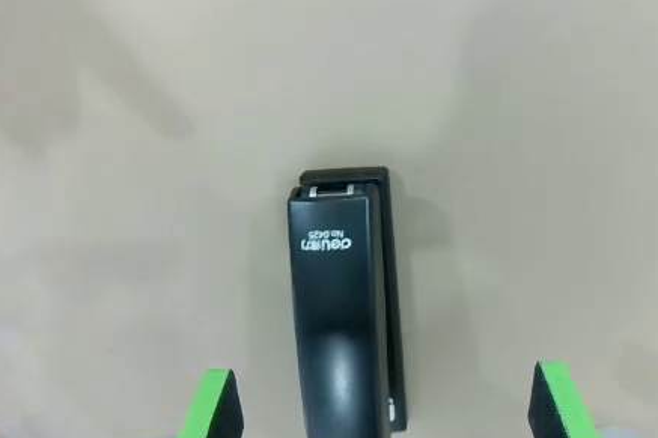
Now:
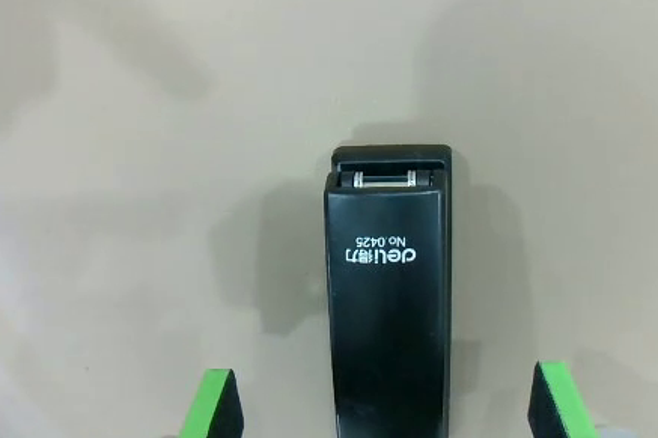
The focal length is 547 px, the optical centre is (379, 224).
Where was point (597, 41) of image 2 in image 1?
[498, 80]
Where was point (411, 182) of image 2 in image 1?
[350, 192]
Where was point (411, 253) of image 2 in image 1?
[347, 242]
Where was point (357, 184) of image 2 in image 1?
[312, 194]
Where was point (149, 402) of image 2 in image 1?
[164, 385]
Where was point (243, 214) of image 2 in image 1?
[236, 224]
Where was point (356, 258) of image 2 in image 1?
[308, 246]
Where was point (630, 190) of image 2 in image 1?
[537, 197]
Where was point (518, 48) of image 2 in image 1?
[436, 91]
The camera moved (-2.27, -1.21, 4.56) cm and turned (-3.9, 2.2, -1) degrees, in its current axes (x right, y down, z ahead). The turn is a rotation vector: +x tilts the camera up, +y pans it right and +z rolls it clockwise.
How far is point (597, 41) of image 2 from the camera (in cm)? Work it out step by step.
Same point in image 1: (498, 80)
Lens distortion: too large to triangulate
Estimated depth ≈ 13.1 cm
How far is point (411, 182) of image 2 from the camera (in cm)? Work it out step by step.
Same point in image 1: (350, 192)
Lens distortion: small
With the camera's turn undone = (350, 192) rotated by (3.9, -2.2, 1) degrees = (330, 154)
Parallax in x = 330 - 411 = -81 px
Pixels from centre = 330 - 379 = -49 px
Depth = (focal length × move right - pixels from centre × move ahead) / parallax = (547 × (-2.27) - (-49) × 4.56) / (-81) = (-1241.69 - (-223.44)) / (-81) = -1018.25 / (-81) = 12.6 cm
